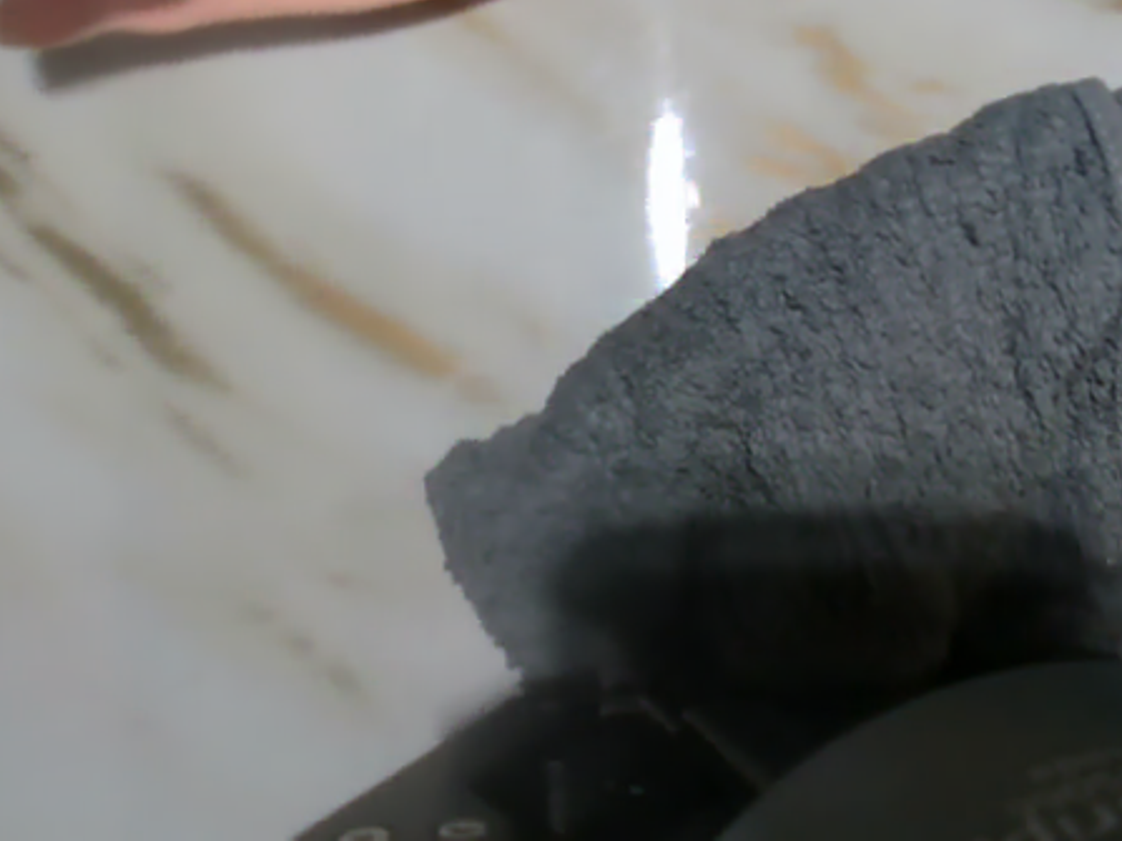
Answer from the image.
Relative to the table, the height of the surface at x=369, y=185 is 0.0 in.
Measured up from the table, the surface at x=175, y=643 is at 0.0 in.
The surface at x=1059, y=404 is 1.6 in above the table.
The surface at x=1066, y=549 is 1.5 in above the table.
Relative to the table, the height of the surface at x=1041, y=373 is 1.6 in.
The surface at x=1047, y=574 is 1.5 in above the table.
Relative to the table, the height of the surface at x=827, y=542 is 1.6 in.
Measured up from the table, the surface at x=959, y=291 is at 1.6 in.
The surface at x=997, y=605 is 1.5 in above the table.
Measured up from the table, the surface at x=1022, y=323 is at 1.6 in.
